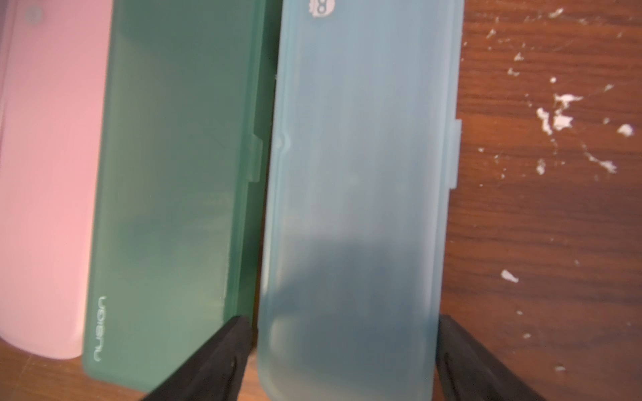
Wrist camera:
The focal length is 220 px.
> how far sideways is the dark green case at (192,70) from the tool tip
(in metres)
0.065 metres left
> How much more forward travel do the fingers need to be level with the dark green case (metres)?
0.055 metres
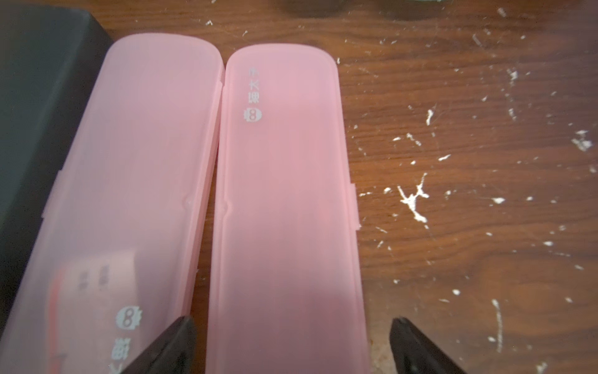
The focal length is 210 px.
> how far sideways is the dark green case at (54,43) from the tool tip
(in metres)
0.143 metres left
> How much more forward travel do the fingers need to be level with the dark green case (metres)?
0.087 metres
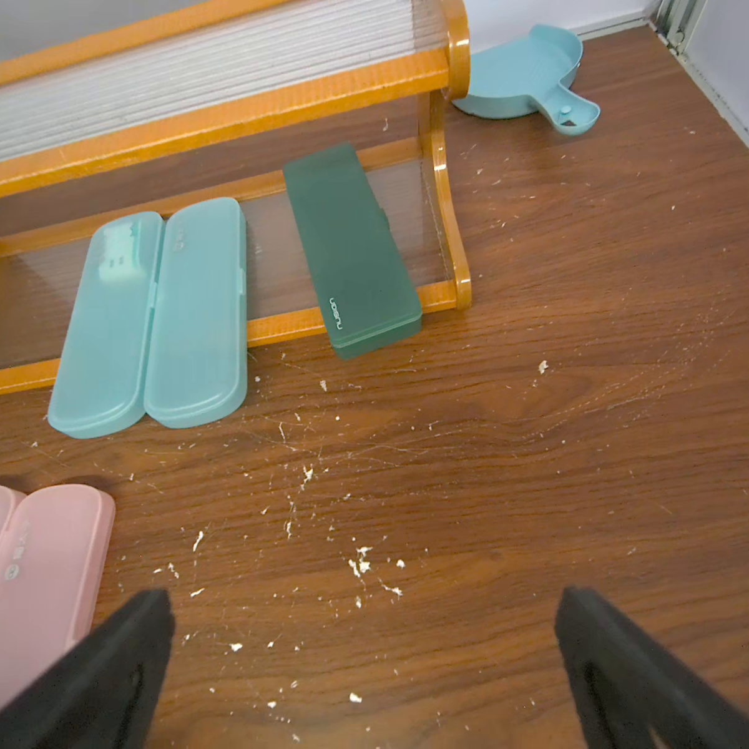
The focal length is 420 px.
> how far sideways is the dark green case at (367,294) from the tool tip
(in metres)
0.015 metres right
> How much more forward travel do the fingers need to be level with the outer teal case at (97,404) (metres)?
0.219 metres
